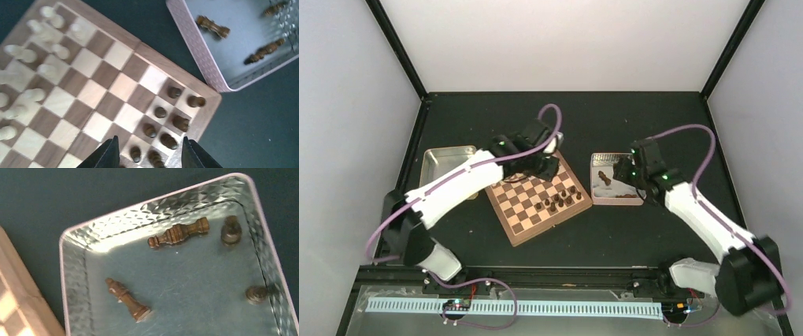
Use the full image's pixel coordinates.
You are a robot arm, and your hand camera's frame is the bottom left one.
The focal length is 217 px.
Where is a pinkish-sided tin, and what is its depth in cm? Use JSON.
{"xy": [71, 311], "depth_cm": 20.6}
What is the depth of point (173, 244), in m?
0.22
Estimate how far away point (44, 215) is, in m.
0.29
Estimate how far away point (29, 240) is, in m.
0.30
